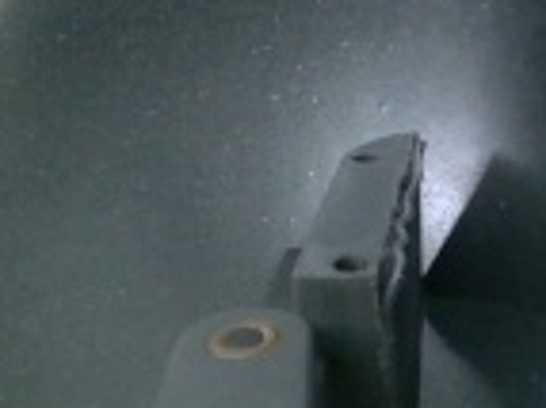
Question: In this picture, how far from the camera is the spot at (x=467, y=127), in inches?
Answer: I'd estimate 4.0 inches.

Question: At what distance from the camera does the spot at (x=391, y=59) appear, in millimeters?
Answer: Around 117 millimeters.

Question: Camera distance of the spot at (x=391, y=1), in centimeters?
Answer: 11.8 centimeters.

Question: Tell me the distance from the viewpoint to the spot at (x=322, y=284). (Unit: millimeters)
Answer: 72 millimeters, roughly.

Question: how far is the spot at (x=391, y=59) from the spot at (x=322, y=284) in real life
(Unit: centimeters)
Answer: They're about 5.4 centimeters apart.

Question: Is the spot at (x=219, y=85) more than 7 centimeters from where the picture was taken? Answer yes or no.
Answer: yes

